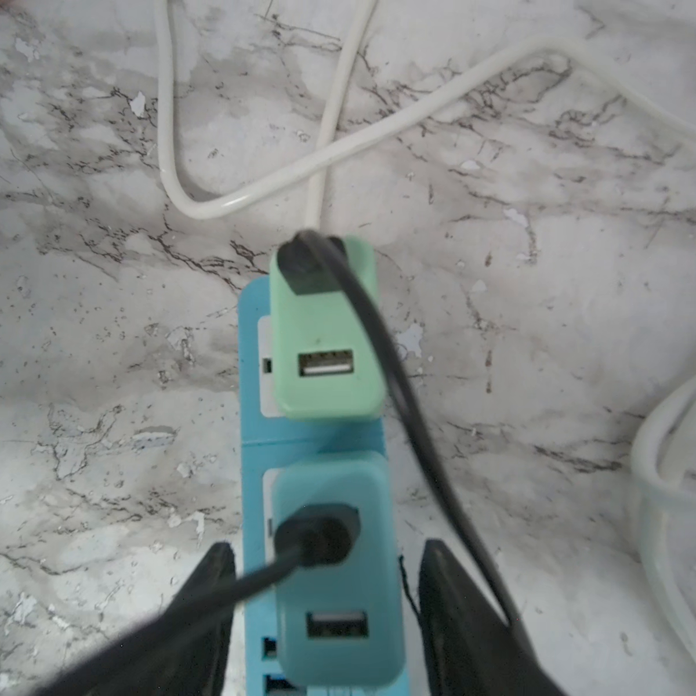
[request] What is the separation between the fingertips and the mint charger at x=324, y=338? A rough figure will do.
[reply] 5cm
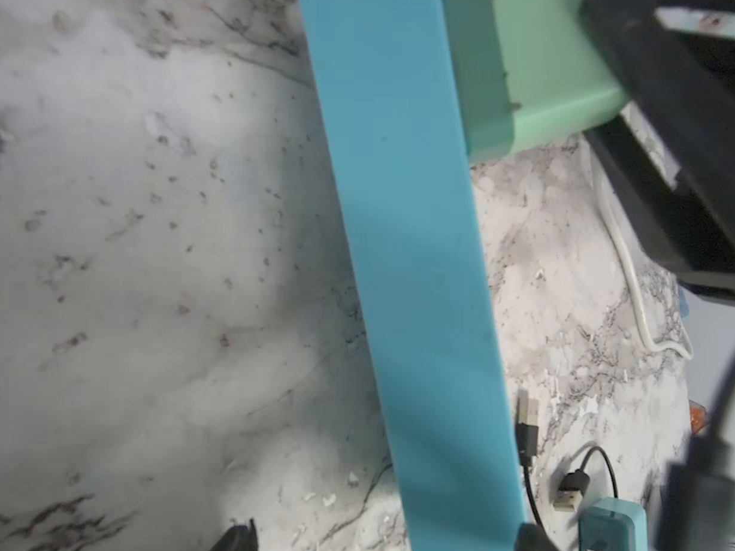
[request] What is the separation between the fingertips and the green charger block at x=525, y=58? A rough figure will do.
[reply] 11cm
